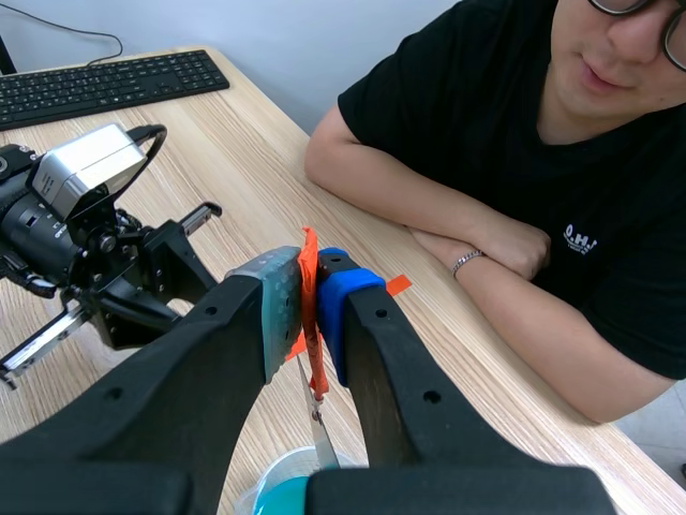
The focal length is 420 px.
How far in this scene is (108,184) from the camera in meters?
0.212

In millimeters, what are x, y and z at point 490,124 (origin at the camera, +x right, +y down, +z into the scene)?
(168, -155, 499)

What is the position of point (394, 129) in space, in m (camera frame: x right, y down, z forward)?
(0.059, -0.164, 0.549)

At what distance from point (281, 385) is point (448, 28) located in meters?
0.449

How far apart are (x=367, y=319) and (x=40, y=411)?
0.435 metres

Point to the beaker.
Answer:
(286,498)

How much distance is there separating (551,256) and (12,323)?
0.620 m

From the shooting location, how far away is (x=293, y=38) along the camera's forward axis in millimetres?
822

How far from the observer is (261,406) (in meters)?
0.421

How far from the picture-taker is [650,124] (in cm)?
39.9

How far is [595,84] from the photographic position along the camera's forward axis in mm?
336

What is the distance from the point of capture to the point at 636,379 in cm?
42.3

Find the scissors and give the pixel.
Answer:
(322, 430)

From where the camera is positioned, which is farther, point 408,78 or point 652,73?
point 408,78

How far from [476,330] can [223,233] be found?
1.143 feet

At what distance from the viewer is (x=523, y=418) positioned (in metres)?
0.463

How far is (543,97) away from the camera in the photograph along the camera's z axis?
1.481 ft

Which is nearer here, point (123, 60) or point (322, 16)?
point (123, 60)
